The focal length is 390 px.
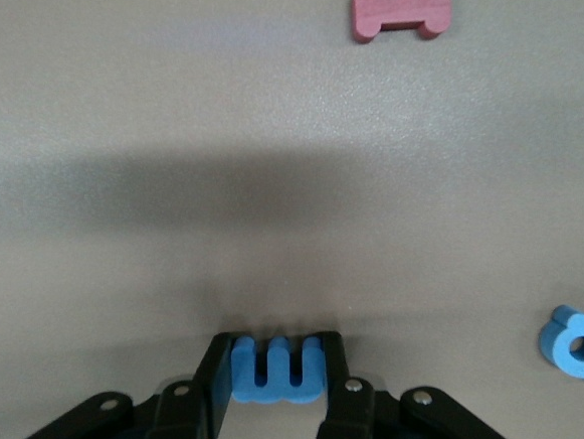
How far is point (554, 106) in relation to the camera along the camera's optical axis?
137 millimetres

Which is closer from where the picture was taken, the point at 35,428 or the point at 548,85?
the point at 548,85

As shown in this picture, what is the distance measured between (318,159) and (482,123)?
62mm

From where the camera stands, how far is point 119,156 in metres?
0.145

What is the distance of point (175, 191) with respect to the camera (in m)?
0.147

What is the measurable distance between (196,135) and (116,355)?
9.5cm

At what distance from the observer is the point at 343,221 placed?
14.7 centimetres

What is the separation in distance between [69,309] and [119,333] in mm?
21

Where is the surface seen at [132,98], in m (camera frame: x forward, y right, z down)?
(0.142, -0.058, -0.044)

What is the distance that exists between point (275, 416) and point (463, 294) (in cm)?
9.1

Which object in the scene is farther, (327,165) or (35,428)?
(35,428)

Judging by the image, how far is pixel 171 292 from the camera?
15.4 centimetres

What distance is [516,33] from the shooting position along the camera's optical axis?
0.133m

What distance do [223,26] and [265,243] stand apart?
80 millimetres

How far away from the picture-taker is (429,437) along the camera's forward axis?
0.321 feet

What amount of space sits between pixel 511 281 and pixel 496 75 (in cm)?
7.8

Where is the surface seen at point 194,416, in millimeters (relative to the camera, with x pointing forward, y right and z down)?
(104, -26, 52)

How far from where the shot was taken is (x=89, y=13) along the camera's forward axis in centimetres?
13.7

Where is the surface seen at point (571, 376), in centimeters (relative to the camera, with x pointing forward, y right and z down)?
(15.5, 11.4, 6.4)

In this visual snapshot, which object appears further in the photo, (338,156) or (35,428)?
(35,428)

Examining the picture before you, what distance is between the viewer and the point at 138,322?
157mm
